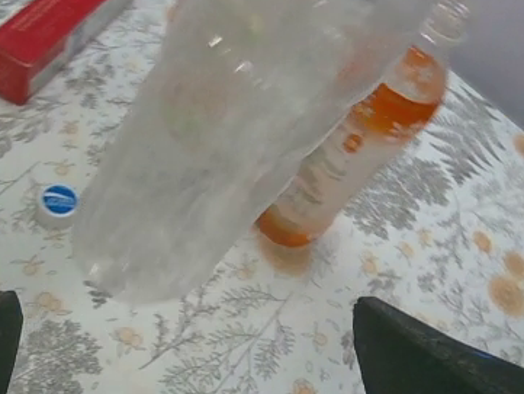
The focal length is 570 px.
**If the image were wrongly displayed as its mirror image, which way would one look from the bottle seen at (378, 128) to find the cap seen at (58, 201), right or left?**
Right.

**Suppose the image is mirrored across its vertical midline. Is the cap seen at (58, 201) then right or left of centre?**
Right.

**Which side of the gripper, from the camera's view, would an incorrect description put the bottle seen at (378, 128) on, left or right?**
Left.

